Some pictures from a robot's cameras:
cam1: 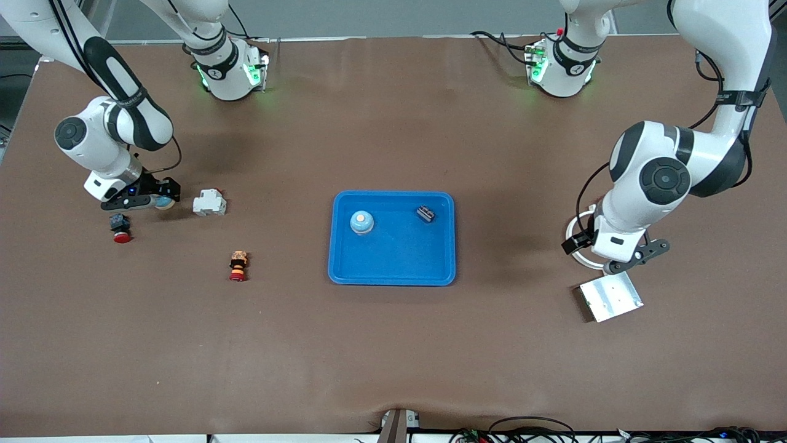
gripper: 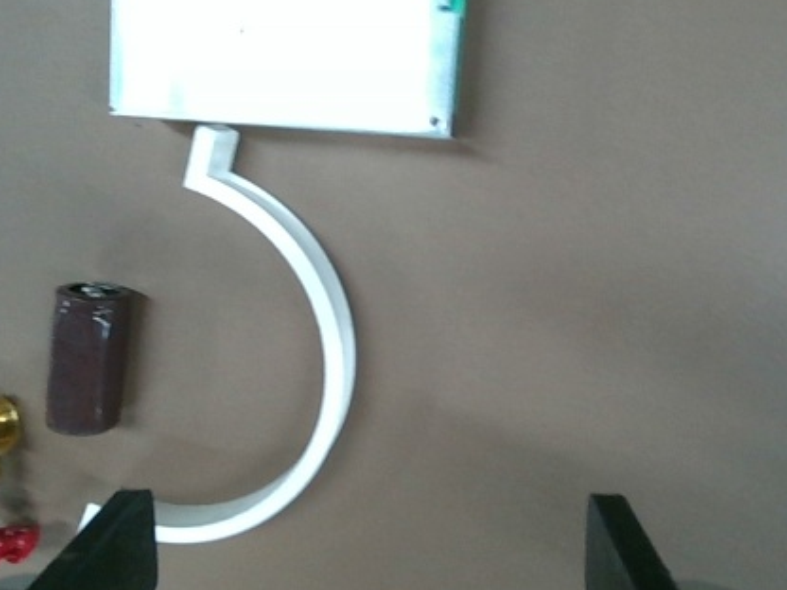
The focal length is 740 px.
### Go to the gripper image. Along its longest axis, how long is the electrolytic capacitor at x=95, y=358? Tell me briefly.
Physically, the electrolytic capacitor at x=95, y=358 is about 65 mm in length.

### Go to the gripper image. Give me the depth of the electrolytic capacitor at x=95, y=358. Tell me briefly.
From the lens, the electrolytic capacitor at x=95, y=358 is about 309 mm away.

